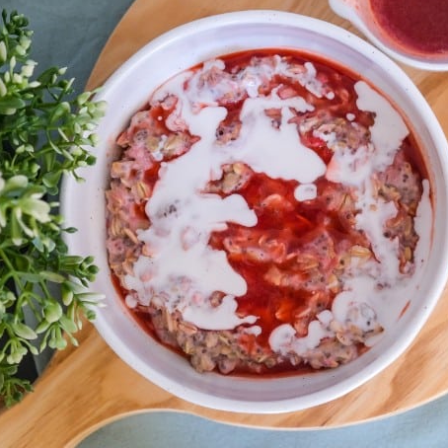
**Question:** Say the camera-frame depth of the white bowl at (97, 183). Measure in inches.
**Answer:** 17.6 inches.

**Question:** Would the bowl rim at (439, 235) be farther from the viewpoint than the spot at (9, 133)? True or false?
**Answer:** True.

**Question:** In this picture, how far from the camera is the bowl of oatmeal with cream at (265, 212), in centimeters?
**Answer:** 44.7 centimeters.

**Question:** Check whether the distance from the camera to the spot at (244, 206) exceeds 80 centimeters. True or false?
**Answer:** False.

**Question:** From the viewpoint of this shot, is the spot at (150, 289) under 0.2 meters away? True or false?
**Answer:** False.

